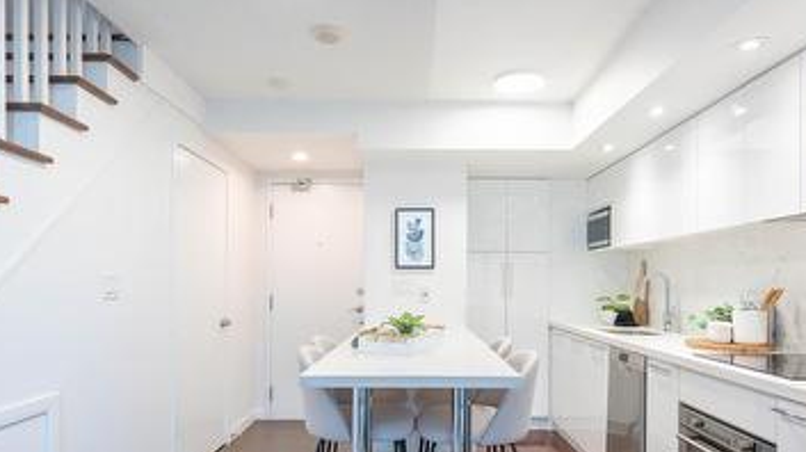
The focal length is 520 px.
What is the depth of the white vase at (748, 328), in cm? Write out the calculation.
Edges: (732, 326), (769, 326)
Real size ~ 17.5 cm
Size in the image = 769 - 732 = 37 px
Depth = focal length * real size / size in the image = 520 * 17.5 / 37 = 245.9 cm
